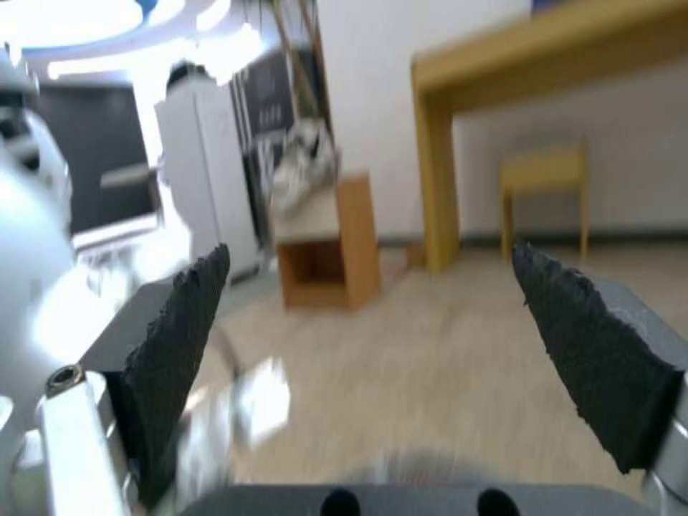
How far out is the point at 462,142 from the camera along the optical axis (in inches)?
78.16

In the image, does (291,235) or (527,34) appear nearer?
(527,34)

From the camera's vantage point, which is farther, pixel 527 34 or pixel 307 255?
pixel 307 255

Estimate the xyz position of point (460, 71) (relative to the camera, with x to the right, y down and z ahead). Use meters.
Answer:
(0.488, -0.595, 1.476)

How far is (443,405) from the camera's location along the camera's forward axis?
902 millimetres

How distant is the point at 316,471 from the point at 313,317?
2.827 feet

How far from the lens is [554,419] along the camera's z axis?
0.778 metres

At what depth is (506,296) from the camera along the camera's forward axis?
1376 mm

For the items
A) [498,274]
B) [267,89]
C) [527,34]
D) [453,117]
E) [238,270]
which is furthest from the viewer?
[267,89]

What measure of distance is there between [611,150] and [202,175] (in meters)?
2.268

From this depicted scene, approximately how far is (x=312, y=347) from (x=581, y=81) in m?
1.479

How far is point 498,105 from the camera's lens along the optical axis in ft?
5.742

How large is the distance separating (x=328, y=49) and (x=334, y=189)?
124.6cm

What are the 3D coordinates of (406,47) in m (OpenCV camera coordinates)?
(0.360, -0.928, 2.046)

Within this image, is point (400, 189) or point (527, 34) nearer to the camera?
point (527, 34)

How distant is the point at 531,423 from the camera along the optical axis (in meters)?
0.785

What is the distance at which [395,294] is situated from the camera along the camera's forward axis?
165.2 cm

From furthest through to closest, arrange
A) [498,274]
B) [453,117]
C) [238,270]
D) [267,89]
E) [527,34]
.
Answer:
[267,89] > [238,270] > [453,117] > [498,274] > [527,34]

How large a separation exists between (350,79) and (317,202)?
3.519 feet

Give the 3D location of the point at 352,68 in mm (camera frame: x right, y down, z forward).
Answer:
(49, -938, 2297)

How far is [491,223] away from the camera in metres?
1.957

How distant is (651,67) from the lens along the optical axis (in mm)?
1441

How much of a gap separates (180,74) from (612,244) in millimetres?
2505
